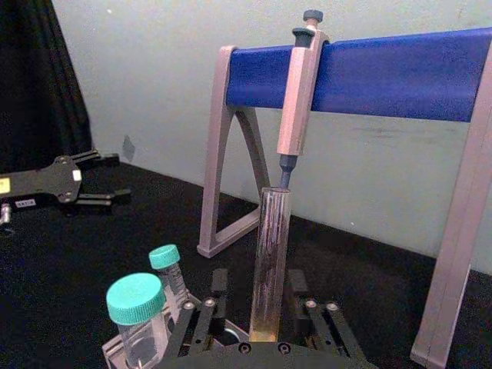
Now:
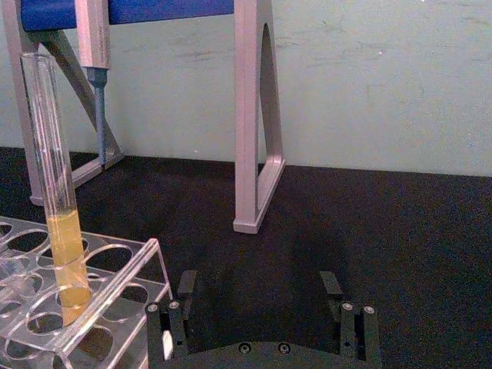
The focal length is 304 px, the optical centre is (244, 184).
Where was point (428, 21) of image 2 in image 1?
out of view
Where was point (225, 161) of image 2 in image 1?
[387, 244]
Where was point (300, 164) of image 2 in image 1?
[491, 272]
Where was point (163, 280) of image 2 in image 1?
out of view
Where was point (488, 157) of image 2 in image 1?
out of view
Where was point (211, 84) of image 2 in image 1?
[389, 162]
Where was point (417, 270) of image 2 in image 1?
out of view
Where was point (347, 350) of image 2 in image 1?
on the gripper
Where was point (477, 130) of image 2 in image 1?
out of view
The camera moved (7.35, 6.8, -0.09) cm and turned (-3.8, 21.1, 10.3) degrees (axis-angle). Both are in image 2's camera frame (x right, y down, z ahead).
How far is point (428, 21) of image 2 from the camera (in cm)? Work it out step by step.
Match in image 1: out of view, so can't triangulate
Depth by eye: about 33.3 cm
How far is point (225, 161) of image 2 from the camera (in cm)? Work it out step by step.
Match in image 1: (387, 244)
Lens distortion: small
Corrected for the turn = (387, 244) rotated by (3.8, -21.1, -10.3) degrees = (271, 204)
Parallax in x = 271 - 225 = 46 px
Pixels from centre = 271 - 244 = 27 px
Depth = (focal length * move right - pixels from centre * move ahead) / parallax = (304 * 7.35 - 27 * (-0.09)) / 46 = (2234.4 - (-2.43)) / 46 = 2236.83 / 46 = 48.6 cm
